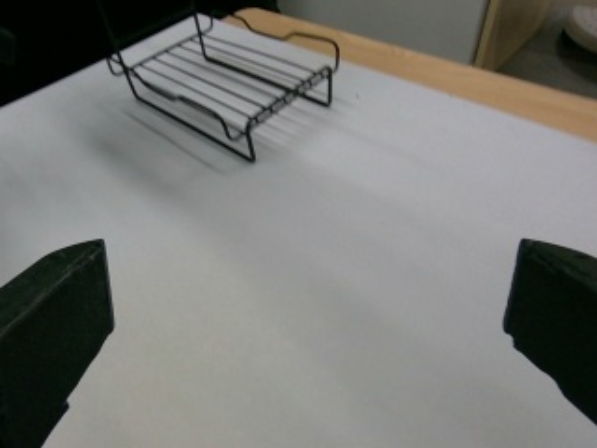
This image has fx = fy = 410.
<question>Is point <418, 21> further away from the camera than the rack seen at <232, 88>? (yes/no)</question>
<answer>Yes</answer>
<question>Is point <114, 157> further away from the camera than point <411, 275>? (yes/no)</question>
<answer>Yes</answer>
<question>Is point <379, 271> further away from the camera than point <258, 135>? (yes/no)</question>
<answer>No</answer>
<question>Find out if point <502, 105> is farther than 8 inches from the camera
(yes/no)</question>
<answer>Yes</answer>
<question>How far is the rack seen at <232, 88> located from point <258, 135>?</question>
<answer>That's roughly 3.9 inches.</answer>
